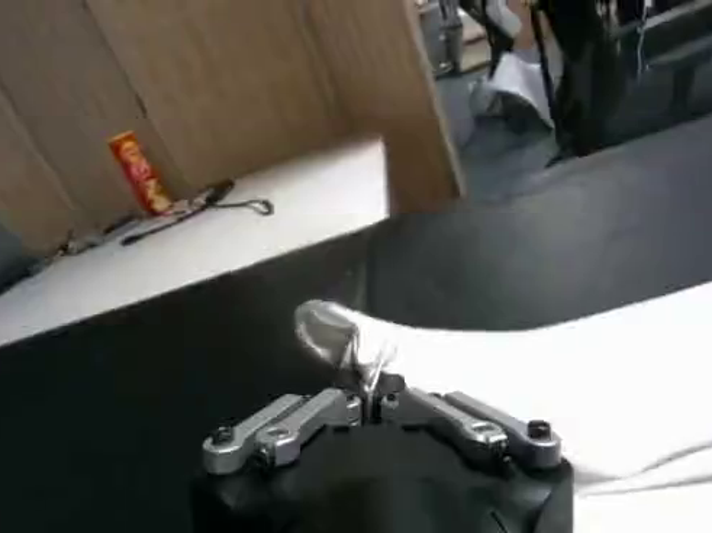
**What's the camera's distance to the T-shirt seen at <637, 362>? Report lengths in inches. Tell me briefly.**
It's roughly 10.0 inches from the lens.

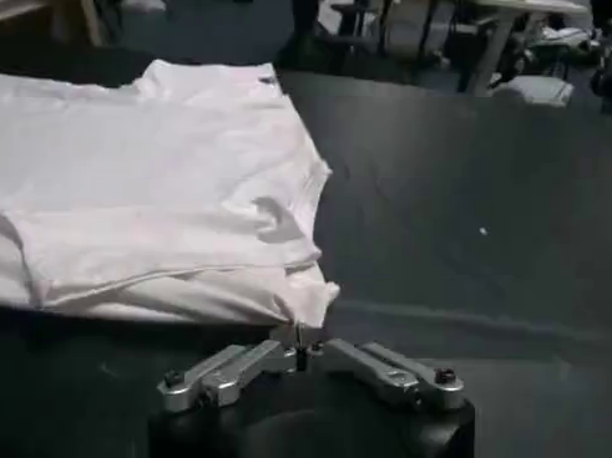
**What's the camera's distance to the shirt seen at <126, 187>? Report lengths in inches. Tell me briefly.**
It's roughly 13.1 inches from the lens.

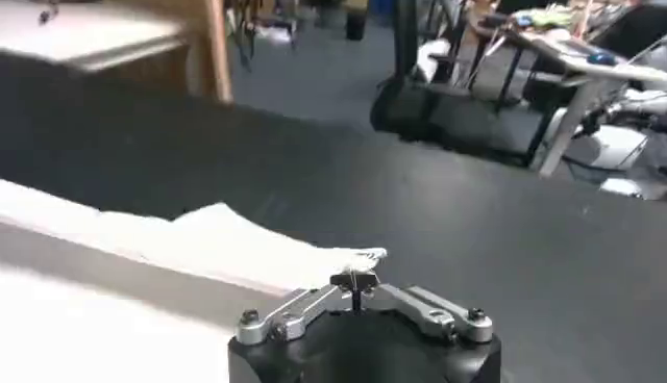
**What's the camera's distance to the spot at <571, 172>? Report lengths in inches. Tell me briefly.**
It's roughly 84.8 inches from the lens.

